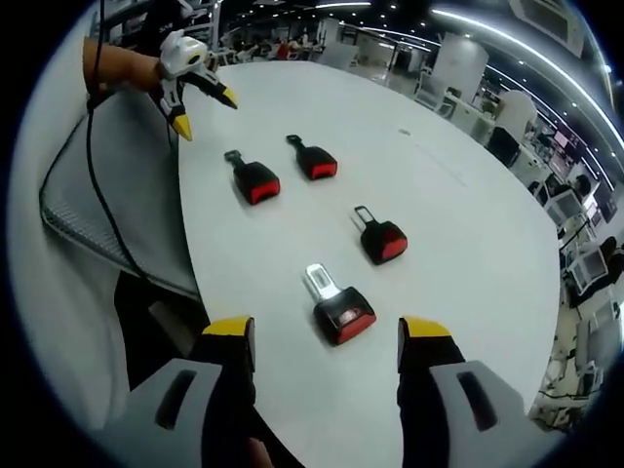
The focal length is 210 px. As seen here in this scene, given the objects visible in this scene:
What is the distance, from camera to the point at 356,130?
53.1 centimetres

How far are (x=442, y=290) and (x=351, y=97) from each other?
831 millimetres

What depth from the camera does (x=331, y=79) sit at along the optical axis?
3.177ft

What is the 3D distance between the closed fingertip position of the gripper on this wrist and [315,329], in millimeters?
83

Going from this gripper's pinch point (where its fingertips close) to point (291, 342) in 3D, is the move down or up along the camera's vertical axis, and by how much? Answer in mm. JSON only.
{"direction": "down", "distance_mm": 48}

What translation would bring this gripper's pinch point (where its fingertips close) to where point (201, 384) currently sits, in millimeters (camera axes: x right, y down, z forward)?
(-41, -13, -81)

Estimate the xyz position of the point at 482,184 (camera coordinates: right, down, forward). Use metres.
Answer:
(0.551, -0.163, 0.523)

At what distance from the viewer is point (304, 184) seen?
33.8 cm

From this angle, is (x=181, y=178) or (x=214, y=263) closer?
(x=214, y=263)

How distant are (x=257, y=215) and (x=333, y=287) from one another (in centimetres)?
14.3

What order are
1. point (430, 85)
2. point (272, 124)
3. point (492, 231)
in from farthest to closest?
1. point (430, 85)
2. point (272, 124)
3. point (492, 231)

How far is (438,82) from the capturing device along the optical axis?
2107mm

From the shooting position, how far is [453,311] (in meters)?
0.23

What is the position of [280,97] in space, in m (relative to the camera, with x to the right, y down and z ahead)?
(-0.138, -0.492, 0.630)

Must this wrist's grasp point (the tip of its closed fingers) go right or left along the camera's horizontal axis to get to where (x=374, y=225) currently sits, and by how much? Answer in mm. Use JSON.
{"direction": "right", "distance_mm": 72}

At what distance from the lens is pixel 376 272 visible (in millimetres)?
254

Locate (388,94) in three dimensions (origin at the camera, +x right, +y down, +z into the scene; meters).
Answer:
(0.411, -0.815, 0.966)

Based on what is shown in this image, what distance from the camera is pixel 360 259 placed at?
0.862 feet

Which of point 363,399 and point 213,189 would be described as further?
point 213,189

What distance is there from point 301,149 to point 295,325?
297 millimetres

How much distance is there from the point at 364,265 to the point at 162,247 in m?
0.27

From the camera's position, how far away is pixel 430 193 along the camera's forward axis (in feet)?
1.30

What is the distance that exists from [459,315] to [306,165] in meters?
0.34

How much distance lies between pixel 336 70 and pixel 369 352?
1757 mm

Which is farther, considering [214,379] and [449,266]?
[449,266]

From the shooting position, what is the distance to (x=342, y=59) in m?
1.26

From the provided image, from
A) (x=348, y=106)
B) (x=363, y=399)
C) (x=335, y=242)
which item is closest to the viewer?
(x=363, y=399)
